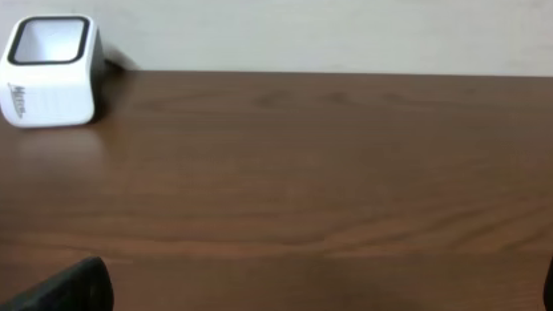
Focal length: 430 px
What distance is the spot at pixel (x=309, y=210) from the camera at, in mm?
363 millimeters
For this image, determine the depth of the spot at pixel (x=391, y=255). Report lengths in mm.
320 millimeters
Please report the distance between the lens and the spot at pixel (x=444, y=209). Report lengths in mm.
362 millimeters
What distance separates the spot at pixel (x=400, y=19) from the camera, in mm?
561 millimeters
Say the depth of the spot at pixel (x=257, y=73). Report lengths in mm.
599 millimeters
